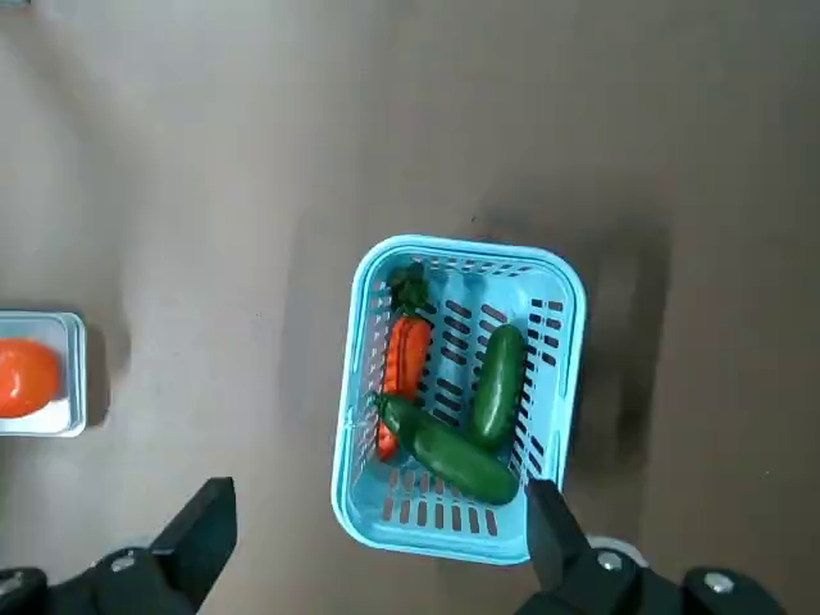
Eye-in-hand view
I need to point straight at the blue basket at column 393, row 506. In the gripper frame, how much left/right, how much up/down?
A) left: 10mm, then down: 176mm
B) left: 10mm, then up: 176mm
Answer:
A
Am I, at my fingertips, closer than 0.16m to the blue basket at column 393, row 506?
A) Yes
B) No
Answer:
B
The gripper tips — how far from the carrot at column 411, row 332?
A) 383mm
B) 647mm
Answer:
A
